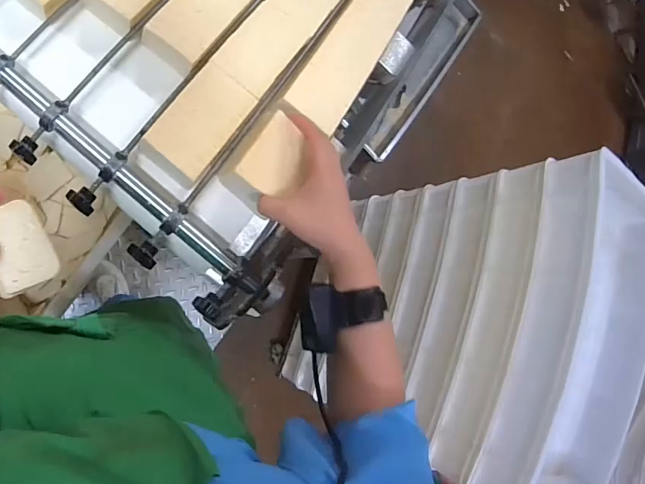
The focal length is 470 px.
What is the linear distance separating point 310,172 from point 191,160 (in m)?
0.13

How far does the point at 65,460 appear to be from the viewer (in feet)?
0.70

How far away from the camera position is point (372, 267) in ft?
1.59

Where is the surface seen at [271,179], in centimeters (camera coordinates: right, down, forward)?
(-5.6, -6.8, 50.6)

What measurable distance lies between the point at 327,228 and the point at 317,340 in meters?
0.11

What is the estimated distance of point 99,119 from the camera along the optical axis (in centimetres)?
49.0

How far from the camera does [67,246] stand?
2.300 feet

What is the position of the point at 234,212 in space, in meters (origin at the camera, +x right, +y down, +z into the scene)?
(-0.105, -0.035, 0.551)

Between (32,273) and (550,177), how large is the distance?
880 mm

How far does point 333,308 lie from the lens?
47.3 centimetres

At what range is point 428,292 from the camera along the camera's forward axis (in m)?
1.11

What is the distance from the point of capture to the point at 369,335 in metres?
0.47

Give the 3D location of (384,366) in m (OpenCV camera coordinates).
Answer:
(0.069, 0.128, 0.474)

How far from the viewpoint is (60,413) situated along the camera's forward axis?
0.31m

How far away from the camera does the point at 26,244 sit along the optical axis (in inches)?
12.91
